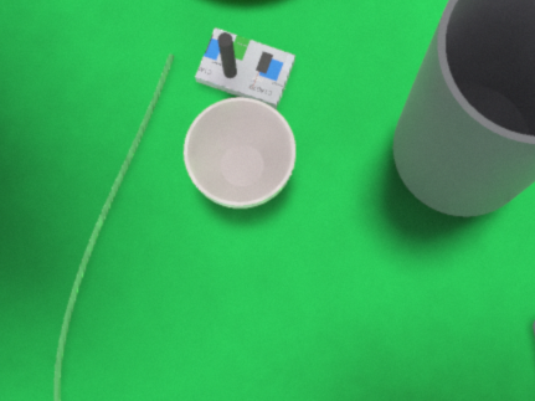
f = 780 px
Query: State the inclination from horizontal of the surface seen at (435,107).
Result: 90°.
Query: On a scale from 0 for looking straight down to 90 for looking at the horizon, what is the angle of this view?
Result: 14°.
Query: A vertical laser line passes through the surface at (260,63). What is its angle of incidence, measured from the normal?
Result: 0°.
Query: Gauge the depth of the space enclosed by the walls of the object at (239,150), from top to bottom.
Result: 4.1 centimetres.
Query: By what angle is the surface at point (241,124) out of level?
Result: 48°.
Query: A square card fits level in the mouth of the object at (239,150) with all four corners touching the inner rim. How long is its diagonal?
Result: 8.3 centimetres.
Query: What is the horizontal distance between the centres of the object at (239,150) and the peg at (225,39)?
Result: 8.0 centimetres.
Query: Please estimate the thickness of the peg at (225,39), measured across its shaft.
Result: 1.2 centimetres.
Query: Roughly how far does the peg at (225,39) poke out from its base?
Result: 6.2 centimetres.
